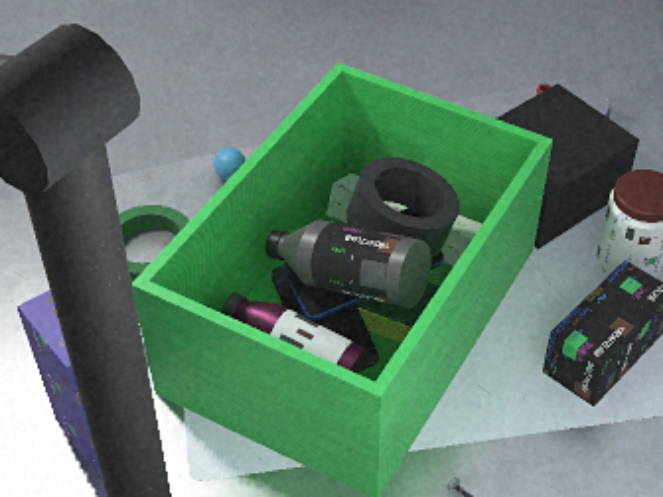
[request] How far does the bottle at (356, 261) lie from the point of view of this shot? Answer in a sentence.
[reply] The camera is separated from the bottle at (356, 261) by 1.087 m.
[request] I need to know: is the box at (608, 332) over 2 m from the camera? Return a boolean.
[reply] False
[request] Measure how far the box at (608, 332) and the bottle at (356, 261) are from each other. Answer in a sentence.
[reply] The bottle at (356, 261) lies at a distance from the box at (608, 332) of about 0.270 m.
